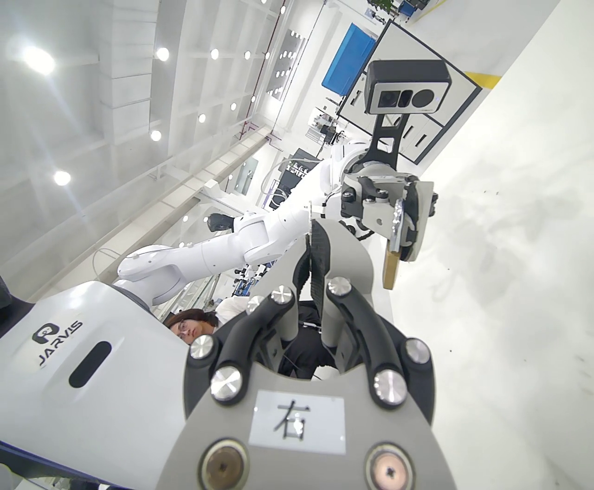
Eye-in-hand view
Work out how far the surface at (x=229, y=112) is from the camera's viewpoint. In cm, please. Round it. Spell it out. Five hundred thirty-seven centimetres
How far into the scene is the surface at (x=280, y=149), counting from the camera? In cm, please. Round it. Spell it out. Five hundred eighty-eight centimetres
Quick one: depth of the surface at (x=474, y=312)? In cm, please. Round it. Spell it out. Twenty-five centimetres
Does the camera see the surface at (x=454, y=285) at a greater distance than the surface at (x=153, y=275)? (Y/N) N
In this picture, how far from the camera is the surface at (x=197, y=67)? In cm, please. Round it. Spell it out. Three hundred eighty-eight centimetres
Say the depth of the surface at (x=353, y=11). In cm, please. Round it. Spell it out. Four hundred seventy-four centimetres
